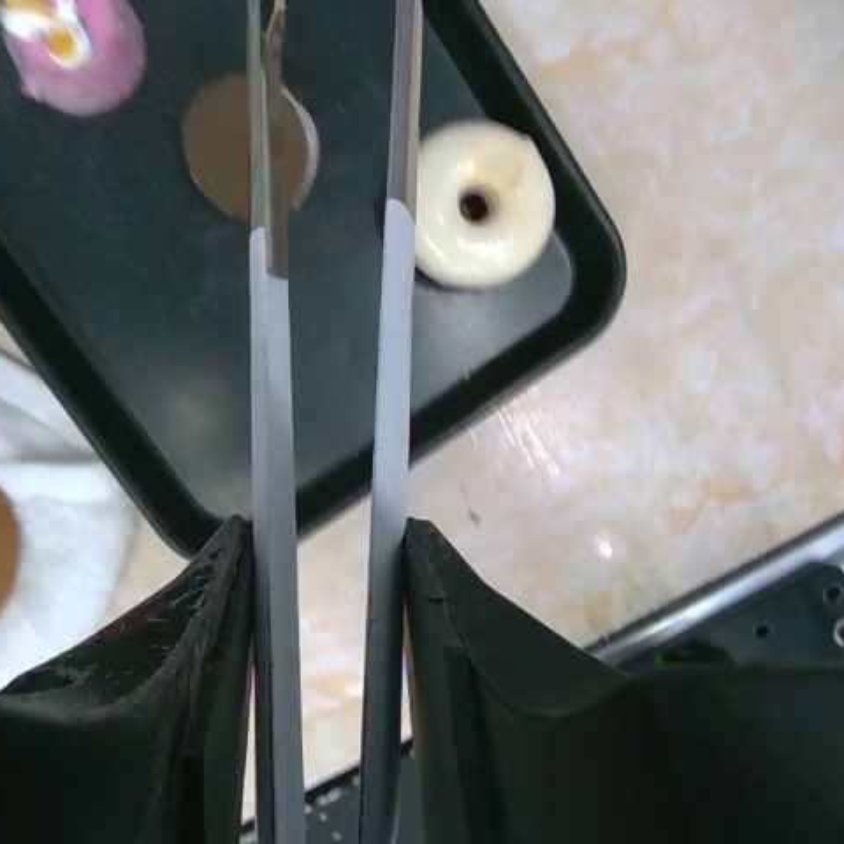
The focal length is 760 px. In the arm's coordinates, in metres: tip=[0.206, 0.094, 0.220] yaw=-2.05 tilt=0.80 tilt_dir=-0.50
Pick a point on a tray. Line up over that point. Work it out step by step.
Tray: pixel (53, 317)
Where the gripper would land: (334, 441)
Offset right in the picture ≈ -0.127 m
Offset up in the picture ≈ 0.056 m
Picture right, in the arm's axes = (cos(yaw), sin(yaw)) = (cos(-2.05), sin(-2.05)) = (-0.461, -0.887)
Picture up, in the arm's axes = (-sin(yaw), cos(yaw)) = (0.887, -0.461)
Move = offset right * picture right + offset up * picture up = -0.127 * (-0.461, -0.887) + 0.056 * (0.887, -0.461) = (0.108, 0.087) m
Target = tip + move = (0.206, 0.094) + (0.108, 0.087) = (0.314, 0.181) m
Distance to move = sqrt(0.108^2 + 0.087^2) = 0.139 m
Lined up to begin with (within 0.02 m)? 0.139 >= 0.02, so no
